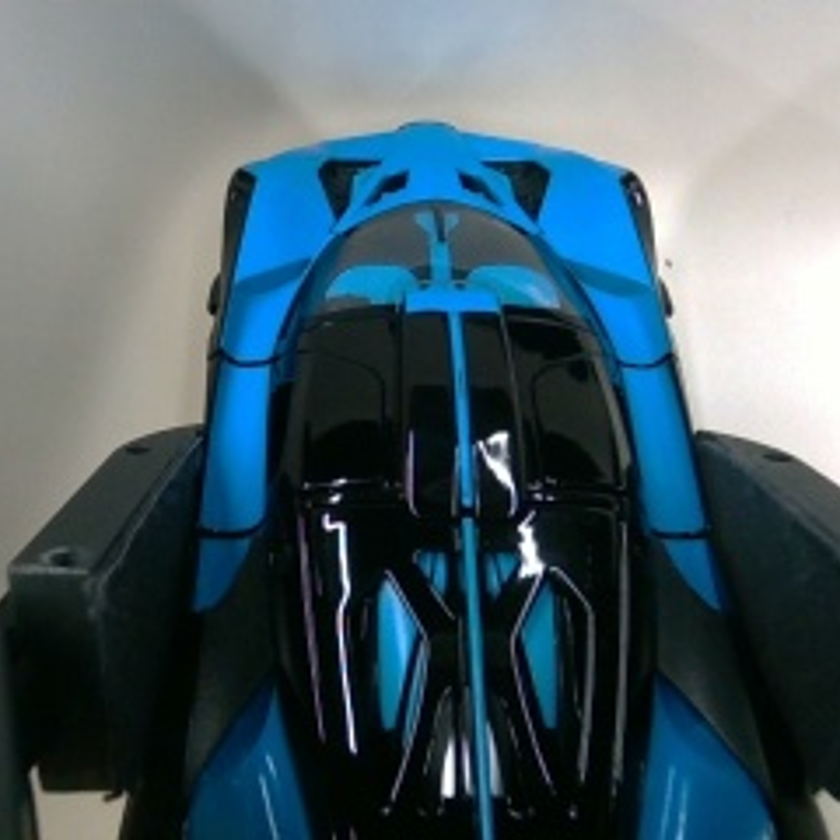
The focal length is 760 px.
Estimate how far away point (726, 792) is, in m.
0.070
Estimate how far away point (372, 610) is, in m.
0.077
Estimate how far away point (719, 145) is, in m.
0.196
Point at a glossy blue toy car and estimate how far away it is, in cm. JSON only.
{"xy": [414, 582], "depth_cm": 7.8}
